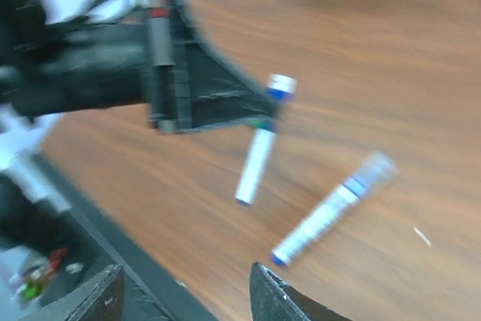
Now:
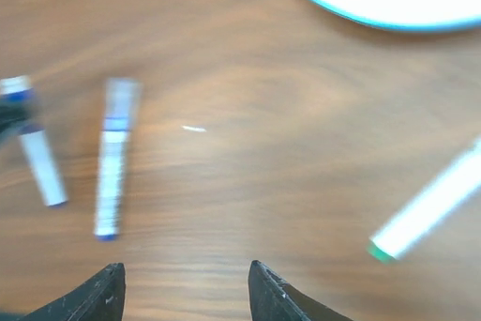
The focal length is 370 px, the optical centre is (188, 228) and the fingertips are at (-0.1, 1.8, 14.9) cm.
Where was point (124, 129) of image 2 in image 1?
[358, 195]
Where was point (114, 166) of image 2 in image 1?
[327, 216]
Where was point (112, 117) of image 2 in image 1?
[357, 180]
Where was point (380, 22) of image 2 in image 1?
out of view
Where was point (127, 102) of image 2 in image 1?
[376, 177]
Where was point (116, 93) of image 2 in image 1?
[373, 165]
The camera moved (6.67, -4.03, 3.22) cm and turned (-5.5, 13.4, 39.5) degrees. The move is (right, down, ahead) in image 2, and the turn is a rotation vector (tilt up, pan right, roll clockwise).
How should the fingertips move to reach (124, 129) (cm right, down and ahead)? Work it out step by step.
Same point in image 1: (358, 195)
Lens distortion: small
Corrected for the turn = (358, 195) rotated by (5.5, -13.4, -39.5) degrees = (203, 95)
Shift in x = 203 - 124 = 79 px
Pixels from centre = 203 - 188 = 15 px
Depth = (focal length * move right - pixels from centre * move ahead) / shift = (370 * 6.67 - 15 * 3.22) / 79 = (2467.9 - 48.3) / 79 = 2419.6 / 79 = 30.6 cm
Right of the camera = (x - centre x) * depth / focal length = (124 - 188) * 30.6 / 370 = -5.3 cm
Down from the camera = (y - centre y) * depth / focal length = (129 - 228) * 30.6 / 370 = -8.2 cm
Offset = (right, down, depth) - fingertips = (-5.3, -8.2, 30.6) - (-0.1, 1.8, 14.9) = (-5.2, -10.0, 15.7) cm
Between the fingers? no
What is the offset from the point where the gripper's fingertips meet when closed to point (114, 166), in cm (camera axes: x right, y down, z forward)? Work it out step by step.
Same point in image 1: (327, 216)
Lens distortion: small
Corrected for the turn = (327, 216) rotated by (5.5, -13.4, -39.5) degrees = (194, 129)
Shift in x = 194 - 114 = 80 px
Pixels from centre = 194 - 188 = 6 px
Depth = (focal length * move right - pixels from centre * move ahead) / shift = (370 * 6.67 - 6 * 3.22) / 80 = (2467.9 - 19.32) / 80 = 2448.58 / 80 = 30.6 cm
Right of the camera = (x - centre x) * depth / focal length = (114 - 188) * 30.6 / 370 = -6.1 cm
Down from the camera = (y - centre y) * depth / focal length = (166 - 228) * 30.6 / 370 = -5.1 cm
Offset = (right, down, depth) - fingertips = (-6.1, -5.1, 30.6) - (-0.1, 1.8, 14.9) = (-6.0, -6.9, 15.7) cm
Between the fingers? no
